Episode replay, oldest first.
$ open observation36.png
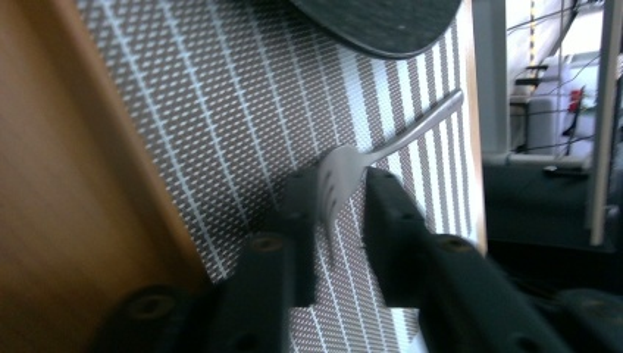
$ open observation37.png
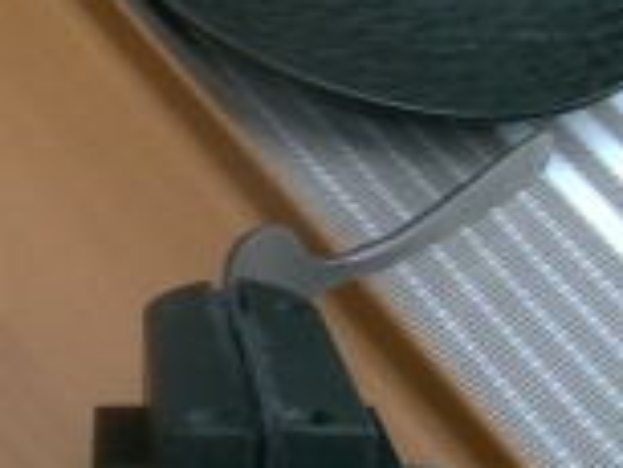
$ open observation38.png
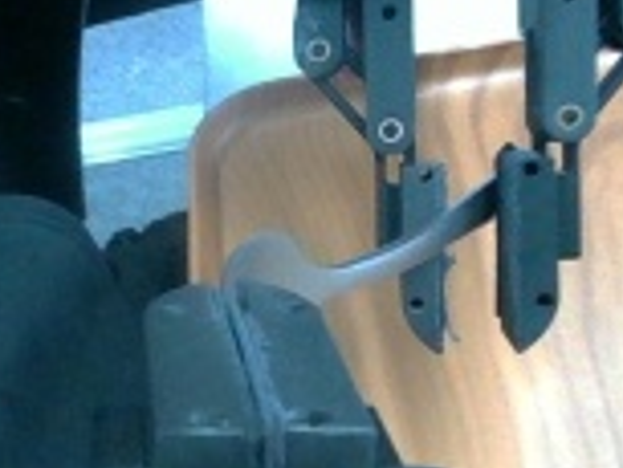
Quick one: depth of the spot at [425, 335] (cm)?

About 19.5 centimeters.

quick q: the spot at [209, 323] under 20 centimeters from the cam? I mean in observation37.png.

Yep.

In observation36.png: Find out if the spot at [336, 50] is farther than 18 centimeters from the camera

Nope.

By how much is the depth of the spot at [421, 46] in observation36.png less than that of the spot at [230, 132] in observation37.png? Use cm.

10.4 centimeters.

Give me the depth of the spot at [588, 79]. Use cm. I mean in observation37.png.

About 28.8 centimeters.

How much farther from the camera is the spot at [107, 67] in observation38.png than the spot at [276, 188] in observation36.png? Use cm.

162.4 centimeters.

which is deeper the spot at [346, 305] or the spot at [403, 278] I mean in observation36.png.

The spot at [346, 305].

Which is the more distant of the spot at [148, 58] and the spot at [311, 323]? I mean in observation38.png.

The spot at [148, 58].

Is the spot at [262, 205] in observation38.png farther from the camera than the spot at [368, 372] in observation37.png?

Yep.

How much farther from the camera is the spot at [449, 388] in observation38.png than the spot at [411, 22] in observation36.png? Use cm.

12.2 centimeters.

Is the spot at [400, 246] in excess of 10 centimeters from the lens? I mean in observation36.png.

Nope.

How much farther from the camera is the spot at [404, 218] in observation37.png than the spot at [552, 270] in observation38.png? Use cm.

6.4 centimeters.

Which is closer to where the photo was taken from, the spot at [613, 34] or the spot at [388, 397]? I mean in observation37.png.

The spot at [388, 397].

